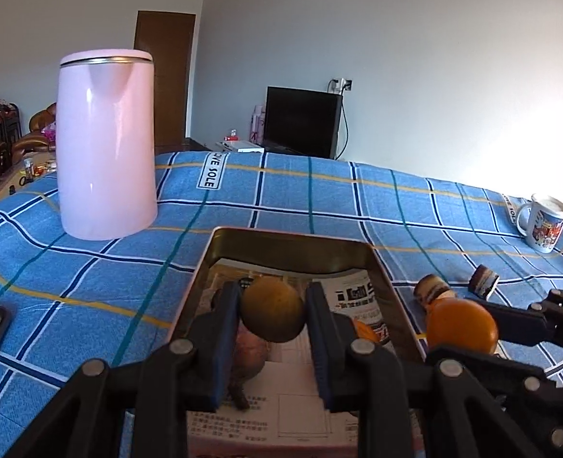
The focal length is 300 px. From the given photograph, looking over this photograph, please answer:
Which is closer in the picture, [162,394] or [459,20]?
[162,394]

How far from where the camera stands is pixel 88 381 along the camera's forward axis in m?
0.06

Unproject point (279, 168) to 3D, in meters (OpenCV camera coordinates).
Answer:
(-0.004, -0.099, 0.472)

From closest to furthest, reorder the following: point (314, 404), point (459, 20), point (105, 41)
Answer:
point (314, 404)
point (459, 20)
point (105, 41)

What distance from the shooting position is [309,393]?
6.69 inches

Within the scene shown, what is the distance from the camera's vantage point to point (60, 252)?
25.6cm

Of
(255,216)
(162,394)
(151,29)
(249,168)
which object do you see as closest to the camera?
(162,394)

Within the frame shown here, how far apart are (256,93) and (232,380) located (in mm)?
2764

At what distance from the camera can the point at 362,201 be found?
45.7cm

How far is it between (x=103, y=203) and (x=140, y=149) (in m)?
0.08

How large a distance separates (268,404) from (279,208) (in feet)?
0.99

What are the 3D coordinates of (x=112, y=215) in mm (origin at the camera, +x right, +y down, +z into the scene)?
(-193, -14, 298)

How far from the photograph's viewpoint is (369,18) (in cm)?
139.8

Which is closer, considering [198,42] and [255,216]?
[255,216]

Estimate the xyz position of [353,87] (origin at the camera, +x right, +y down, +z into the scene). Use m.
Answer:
(0.454, -0.874, 1.647)

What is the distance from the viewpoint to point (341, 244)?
276 millimetres

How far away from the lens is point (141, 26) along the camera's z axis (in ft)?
10.00

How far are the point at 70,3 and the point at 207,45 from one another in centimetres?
214.1

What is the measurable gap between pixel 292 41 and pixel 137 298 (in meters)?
2.37

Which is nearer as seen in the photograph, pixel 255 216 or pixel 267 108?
pixel 255 216

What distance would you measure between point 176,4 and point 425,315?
469.4cm

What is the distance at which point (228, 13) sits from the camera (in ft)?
9.11

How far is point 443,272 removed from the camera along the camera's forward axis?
325 millimetres
